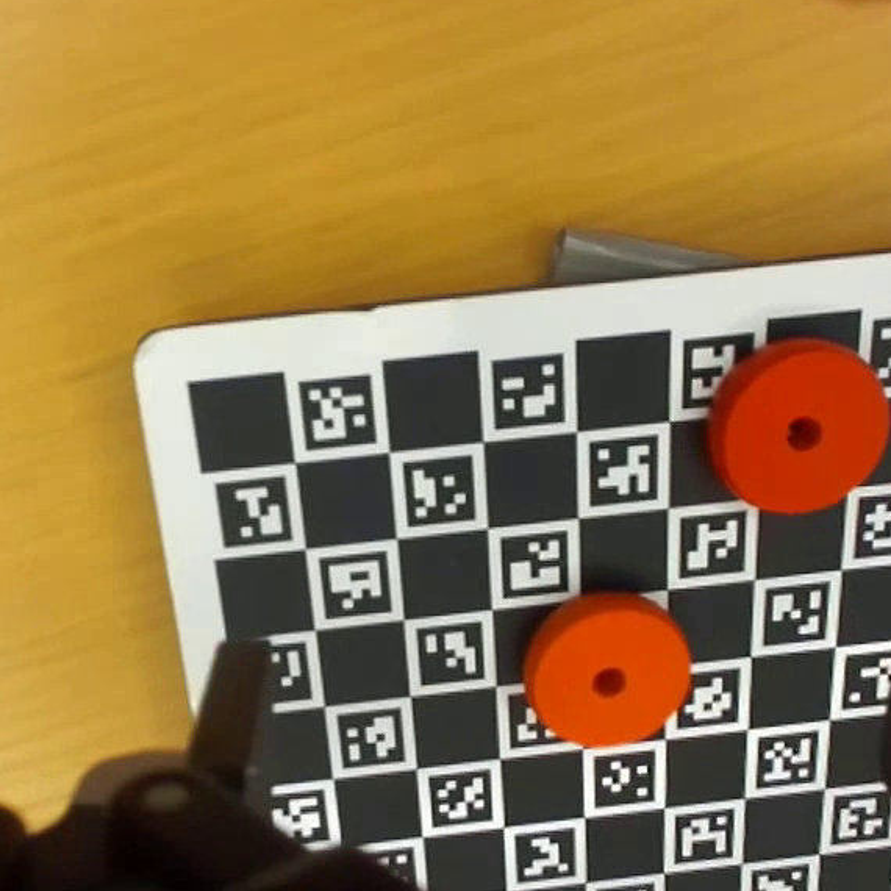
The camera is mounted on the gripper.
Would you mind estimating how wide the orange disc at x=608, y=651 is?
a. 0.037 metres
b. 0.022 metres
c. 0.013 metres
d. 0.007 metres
a
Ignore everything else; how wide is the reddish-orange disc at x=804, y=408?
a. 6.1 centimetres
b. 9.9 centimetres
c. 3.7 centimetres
c
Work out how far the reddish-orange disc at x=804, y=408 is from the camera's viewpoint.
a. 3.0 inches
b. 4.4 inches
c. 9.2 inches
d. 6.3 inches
c
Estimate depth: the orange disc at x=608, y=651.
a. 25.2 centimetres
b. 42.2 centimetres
a
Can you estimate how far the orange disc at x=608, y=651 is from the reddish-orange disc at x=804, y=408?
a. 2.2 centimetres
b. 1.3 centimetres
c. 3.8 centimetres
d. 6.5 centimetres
d
